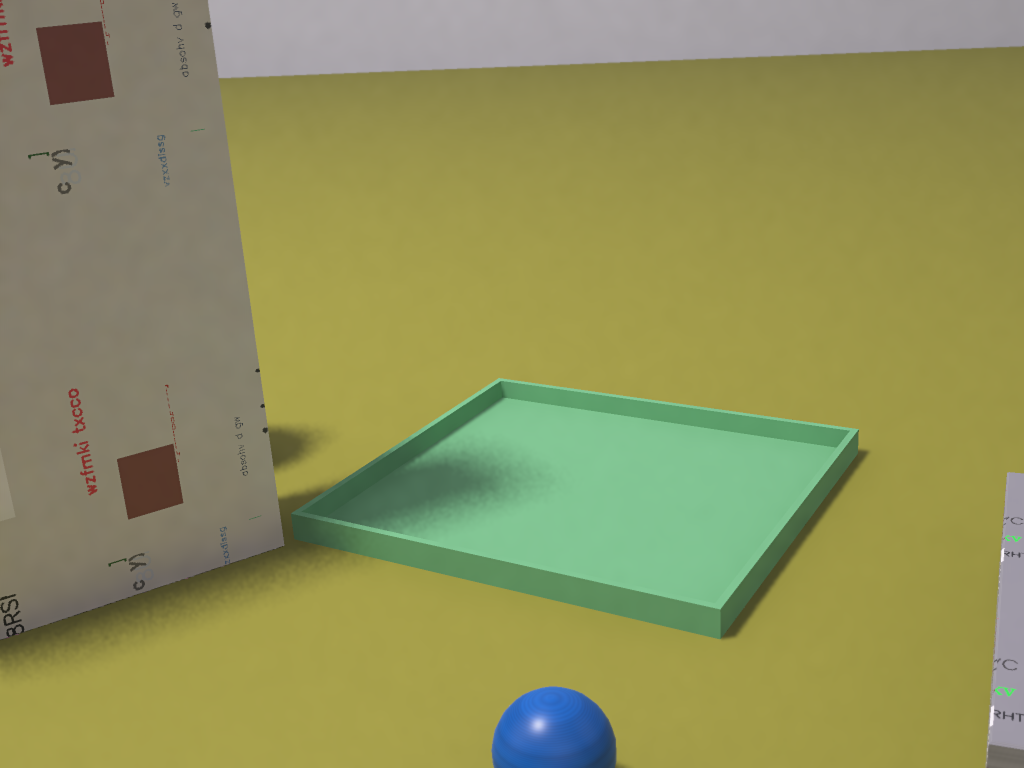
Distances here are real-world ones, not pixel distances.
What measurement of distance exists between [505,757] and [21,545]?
0.243m

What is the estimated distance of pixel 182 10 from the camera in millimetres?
501

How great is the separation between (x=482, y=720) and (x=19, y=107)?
11.25 inches

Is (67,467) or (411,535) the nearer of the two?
(67,467)

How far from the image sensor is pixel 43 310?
0.501 meters

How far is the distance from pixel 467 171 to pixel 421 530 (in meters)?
0.884

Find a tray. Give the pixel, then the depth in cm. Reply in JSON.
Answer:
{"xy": [591, 500], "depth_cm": 61.0}

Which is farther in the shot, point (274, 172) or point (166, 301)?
point (274, 172)

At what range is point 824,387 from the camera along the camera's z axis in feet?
2.419

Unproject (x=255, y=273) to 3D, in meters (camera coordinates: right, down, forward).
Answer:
(-0.215, -0.093, 1.060)

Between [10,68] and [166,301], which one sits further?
[166,301]

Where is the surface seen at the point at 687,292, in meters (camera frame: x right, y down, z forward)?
(0.129, -0.067, 0.932)

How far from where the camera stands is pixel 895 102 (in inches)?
66.27

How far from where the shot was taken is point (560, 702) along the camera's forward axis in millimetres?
394

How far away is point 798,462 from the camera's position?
2.085ft

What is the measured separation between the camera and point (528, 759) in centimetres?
38.6

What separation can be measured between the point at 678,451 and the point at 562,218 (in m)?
0.555

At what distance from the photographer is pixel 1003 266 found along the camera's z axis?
3.096 feet
